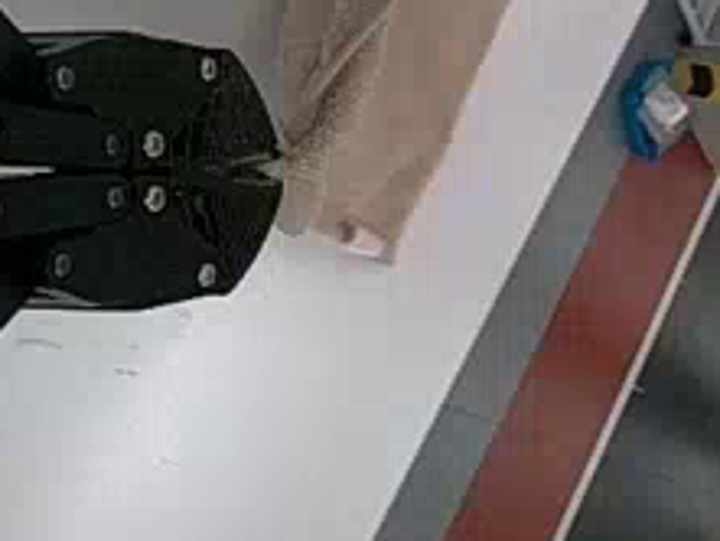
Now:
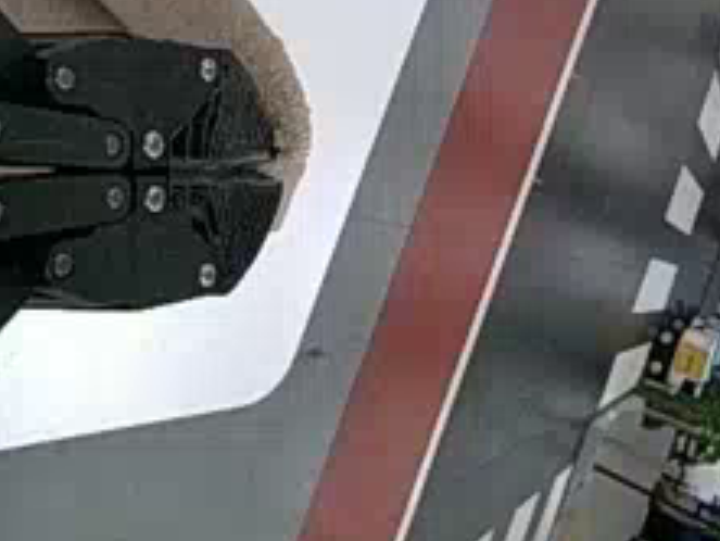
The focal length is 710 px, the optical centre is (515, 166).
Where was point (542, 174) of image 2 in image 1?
[643, 382]
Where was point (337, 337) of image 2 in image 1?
[405, 538]
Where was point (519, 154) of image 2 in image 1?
[620, 359]
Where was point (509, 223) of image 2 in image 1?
[603, 431]
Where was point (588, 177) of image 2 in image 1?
[692, 387]
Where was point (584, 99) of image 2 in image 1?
[693, 307]
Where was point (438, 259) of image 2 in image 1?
[524, 462]
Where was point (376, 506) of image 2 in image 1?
out of view
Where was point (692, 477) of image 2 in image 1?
out of view
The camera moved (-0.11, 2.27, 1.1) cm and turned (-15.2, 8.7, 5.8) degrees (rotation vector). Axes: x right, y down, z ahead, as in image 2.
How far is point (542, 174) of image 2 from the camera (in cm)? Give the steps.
Match in image 1: (643, 382)
Lens distortion: small
Corrected for the turn = (643, 382) rotated by (15.2, -8.7, -5.8) degrees = (541, 178)
Disparity in y = 178 - 174 = 4 px, too small to triangulate
Depth by eye ~ 332.8 cm
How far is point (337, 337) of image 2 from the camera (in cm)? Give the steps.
Match in image 1: (405, 538)
Lens distortion: small
Corrected for the turn = (405, 538) rotated by (15.2, -8.7, -5.8) degrees = (334, 344)
Disparity in y = 344 - 337 = 7 px, too small to triangulate
Depth by eye ~ 213.4 cm
